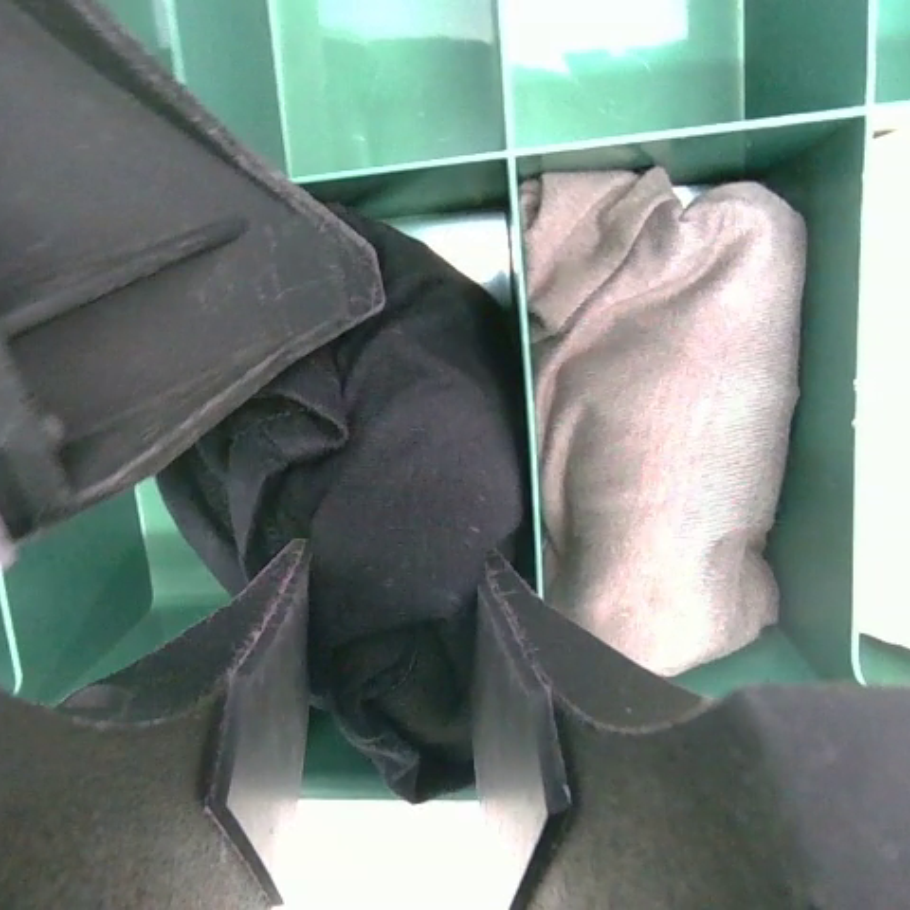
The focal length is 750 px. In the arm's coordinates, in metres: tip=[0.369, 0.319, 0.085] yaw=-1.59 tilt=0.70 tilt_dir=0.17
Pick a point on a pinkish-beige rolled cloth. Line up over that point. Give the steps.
Pinkish-beige rolled cloth: at (653, 399)
Going straight down, the gripper lands at: (391, 559)
Offset right in the picture ~ 0.051 m
Offset up in the picture ~ 0.031 m
Picture right, in the arm's axes = (cos(yaw), sin(yaw)) = (cos(-1.59), sin(-1.59)) = (-0.019, -1.000)
Picture up, in the arm's axes = (-sin(yaw), cos(yaw)) = (1.000, -0.019)
Move = offset right * picture right + offset up * picture up = 0.051 * (-0.019, -1.000) + 0.031 * (1.000, -0.019) = (0.030, -0.052) m
New position = tip + move = (0.369, 0.319) + (0.030, -0.052) = (0.399, 0.267) m
Distance to move = sqrt(0.030**2 + (-0.052)**2) = 0.060 m
Lined up already (within 0.02 m)? 0.060 >= 0.02, so no
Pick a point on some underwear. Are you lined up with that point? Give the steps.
Underwear: at (419, 473)
Going straight down, the gripper lands at: (391, 559)
Offset right in the picture ~ 0.007 m
Offset up in the picture ~ 0.019 m
Picture right, in the arm's axes = (cos(yaw), sin(yaw)) = (cos(-1.59), sin(-1.59)) = (-0.019, -1.000)
Picture up, in the arm's axes = (-sin(yaw), cos(yaw)) = (1.000, -0.019)
Move = offset right * picture right + offset up * picture up = 0.007 * (-0.019, -1.000) + 0.019 * (1.000, -0.019) = (0.019, -0.007) m
New position = tip + move = (0.369, 0.319) + (0.019, -0.007) = (0.388, 0.312) m
Distance to move = sqrt(0.019**2 + (-0.007)**2) = 0.02025 m
Lined up (within 0.02 m)? 0.02025 >= 0.02, so no
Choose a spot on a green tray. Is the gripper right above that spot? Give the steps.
Green tray: at (626, 95)
Going straight down, the gripper lands at: (391, 559)
Offset right in the picture ~ 0.048 m
Offset up in the picture ~ 0.102 m
Picture right, in the arm's axes = (cos(yaw), sin(yaw)) = (cos(-1.59), sin(-1.59)) = (-0.019, -1.000)
Picture up, in the arm's axes = (-sin(yaw), cos(yaw)) = (1.000, -0.019)
Move = offset right * picture right + offset up * picture up = 0.048 * (-0.019, -1.000) + 0.102 * (1.000, -0.019) = (0.101, -0.050) m
New position = tip + move = (0.369, 0.319) + (0.101, -0.050) = (0.470, 0.269) m
Distance to move = sqrt(0.101**2 + (-0.050)**2) = 0.113 m
Lined up (within 0.02 m)? 0.113 >= 0.02, so no
